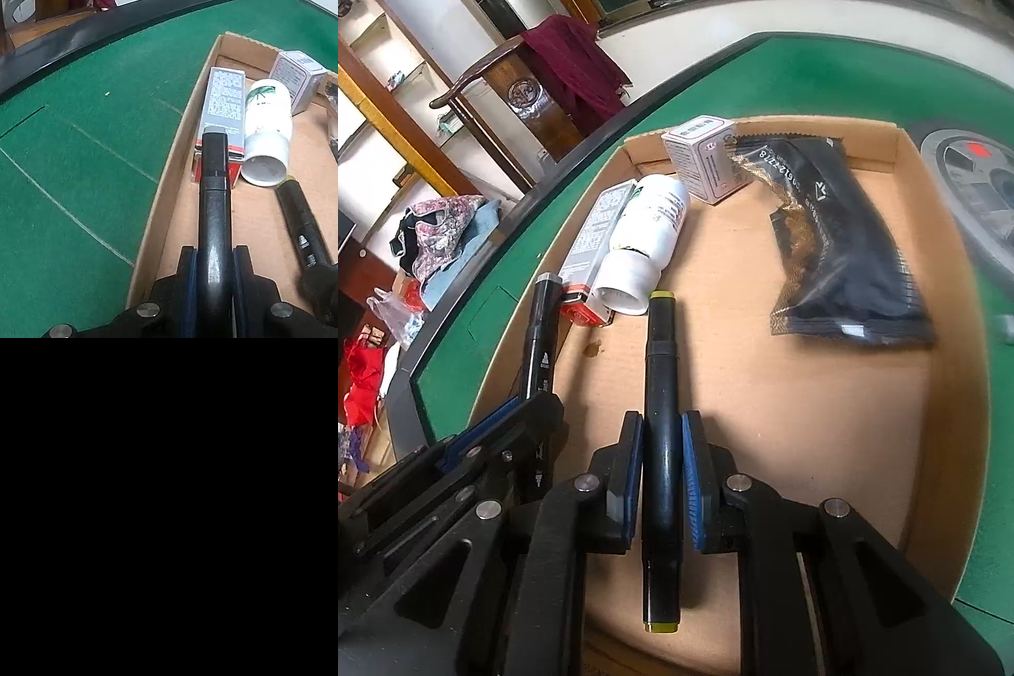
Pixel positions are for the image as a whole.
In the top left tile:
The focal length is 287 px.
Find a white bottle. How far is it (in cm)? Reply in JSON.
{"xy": [268, 133], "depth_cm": 16.5}
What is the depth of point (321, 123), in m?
0.241
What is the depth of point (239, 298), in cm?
8.8
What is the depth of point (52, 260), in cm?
12.1
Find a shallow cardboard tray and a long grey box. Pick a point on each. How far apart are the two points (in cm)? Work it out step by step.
Shallow cardboard tray: pixel (158, 194), depth ≈ 11.7 cm
Long grey box: pixel (222, 110), depth ≈ 17.2 cm
Difference in the image plane ≈ 5.7 cm
Depth difference = 17.2 - 11.7 = 5.5 cm
Distance = √(difference in the image plane² + depth difference²) = √(5.7² + 5.5²) = 7.9 cm
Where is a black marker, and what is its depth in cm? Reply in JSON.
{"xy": [213, 203], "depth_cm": 12.4}
